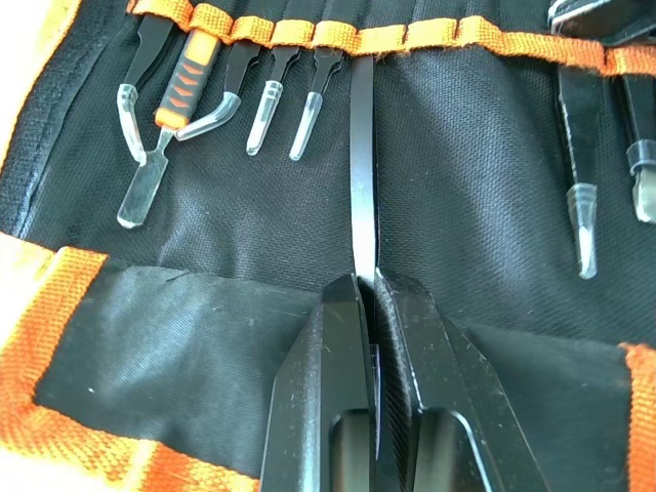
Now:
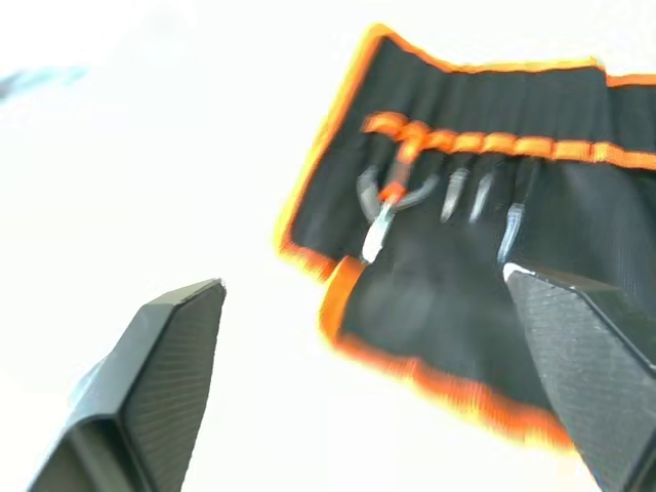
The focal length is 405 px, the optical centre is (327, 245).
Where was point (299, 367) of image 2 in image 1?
out of view
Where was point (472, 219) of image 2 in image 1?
[293, 152]
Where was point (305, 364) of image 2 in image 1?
out of view
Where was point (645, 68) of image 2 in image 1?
out of view
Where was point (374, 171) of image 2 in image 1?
[144, 78]
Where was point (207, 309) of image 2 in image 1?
on the gripper
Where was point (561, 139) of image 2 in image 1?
[433, 15]
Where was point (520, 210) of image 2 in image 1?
[361, 135]
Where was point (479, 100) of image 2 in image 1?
out of view
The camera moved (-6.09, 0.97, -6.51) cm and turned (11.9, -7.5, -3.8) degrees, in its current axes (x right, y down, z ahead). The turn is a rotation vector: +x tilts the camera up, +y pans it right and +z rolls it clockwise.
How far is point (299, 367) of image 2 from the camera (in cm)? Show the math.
Same point in image 1: out of view, so can't triangulate
Estimated depth ≈ 16.0 cm
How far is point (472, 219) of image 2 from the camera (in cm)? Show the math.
Same point in image 1: (293, 152)
Lens distortion: small
Without the rotation = (293, 152) rotated by (-11.9, 7.5, 3.8) degrees = (350, 238)
Disparity in x = 350 − 472 = -122 px
Pixels from centre = 350 − 327 = 23 px
Depth = (focal length × move right − pixels from centre × move ahead) / disparity = (405 × (-6.09) − 23 × (-6.51)) / (-122) = (-2466.45 − (-149.73)) / (-122) = -2316.72 / (-122) = 19.0 cm
